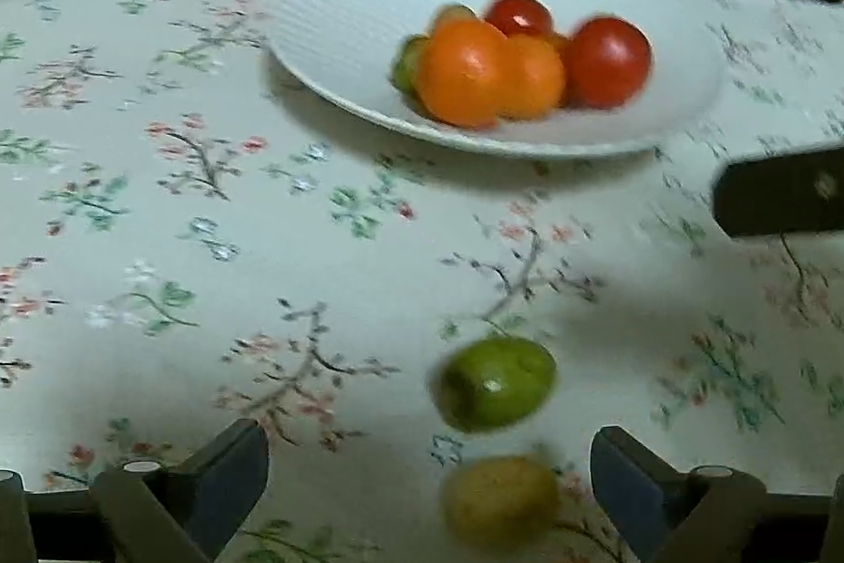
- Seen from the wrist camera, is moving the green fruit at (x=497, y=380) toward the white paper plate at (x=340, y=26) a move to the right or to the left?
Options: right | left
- left
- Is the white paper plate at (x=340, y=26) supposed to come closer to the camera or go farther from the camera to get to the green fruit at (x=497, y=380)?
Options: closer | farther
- closer
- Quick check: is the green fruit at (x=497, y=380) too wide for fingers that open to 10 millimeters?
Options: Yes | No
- Yes
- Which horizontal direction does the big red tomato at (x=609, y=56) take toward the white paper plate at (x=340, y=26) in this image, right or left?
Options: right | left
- left
